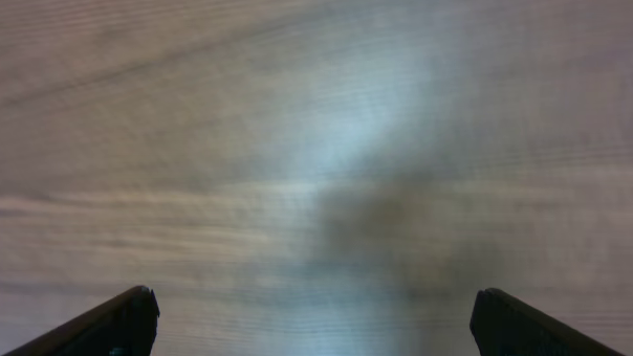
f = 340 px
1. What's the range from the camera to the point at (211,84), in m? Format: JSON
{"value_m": 0.241}
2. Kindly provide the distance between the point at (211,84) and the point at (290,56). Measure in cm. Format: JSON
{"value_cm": 6.0}
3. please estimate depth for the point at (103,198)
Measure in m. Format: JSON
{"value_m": 0.261}
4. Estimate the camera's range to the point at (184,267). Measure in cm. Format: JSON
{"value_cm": 25.4}
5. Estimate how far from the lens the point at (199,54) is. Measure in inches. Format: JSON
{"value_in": 9.5}
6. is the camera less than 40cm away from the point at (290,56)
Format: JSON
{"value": true}
